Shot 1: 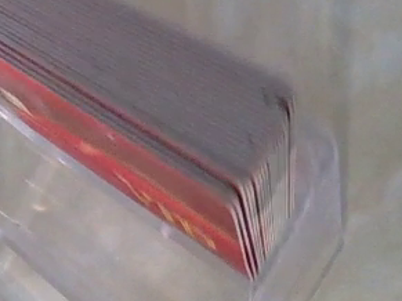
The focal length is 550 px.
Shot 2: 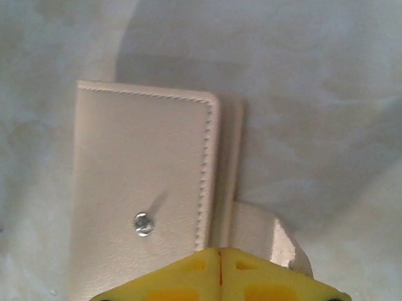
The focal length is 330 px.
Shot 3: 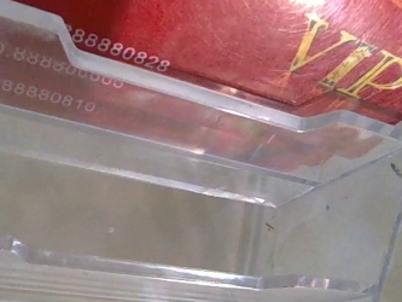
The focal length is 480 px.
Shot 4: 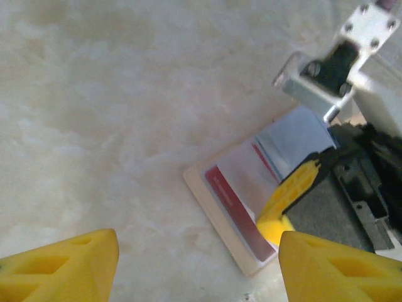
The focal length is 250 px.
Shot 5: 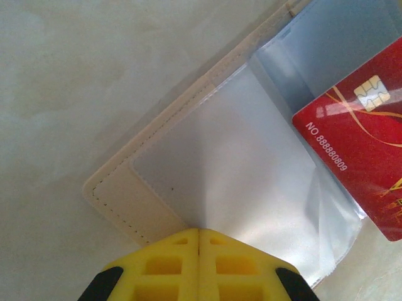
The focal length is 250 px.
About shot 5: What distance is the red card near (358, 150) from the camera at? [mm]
about 96 mm
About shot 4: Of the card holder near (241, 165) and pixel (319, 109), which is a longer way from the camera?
the card holder near (241, 165)
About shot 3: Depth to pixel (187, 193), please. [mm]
about 141 mm
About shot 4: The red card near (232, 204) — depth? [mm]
about 215 mm
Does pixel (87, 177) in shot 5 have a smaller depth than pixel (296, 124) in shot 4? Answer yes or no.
yes
